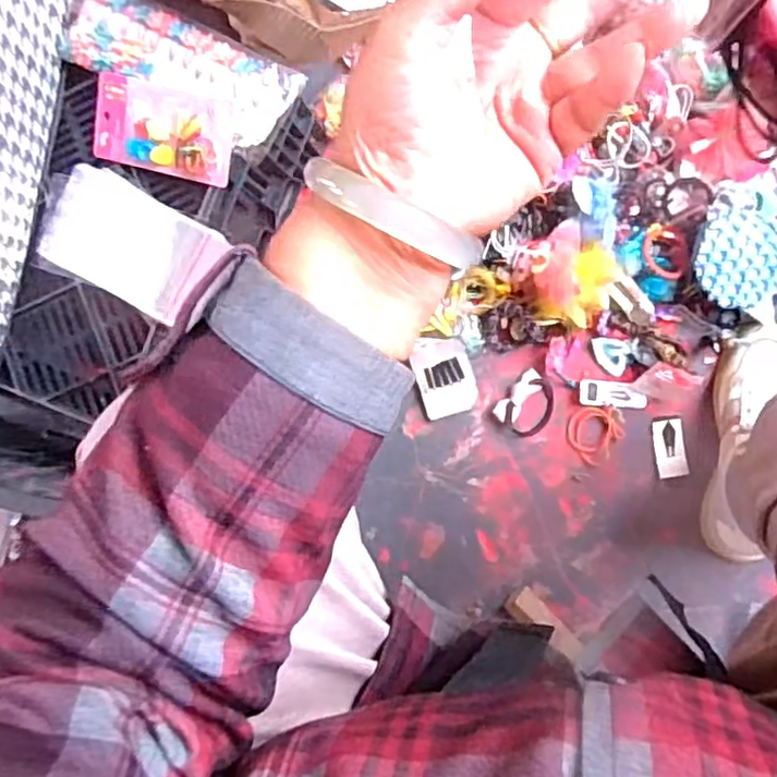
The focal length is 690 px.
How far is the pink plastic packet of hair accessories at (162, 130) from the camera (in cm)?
63.2
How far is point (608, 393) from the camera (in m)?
0.750
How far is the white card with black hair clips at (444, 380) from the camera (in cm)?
76.3
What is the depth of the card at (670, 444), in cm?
74.3
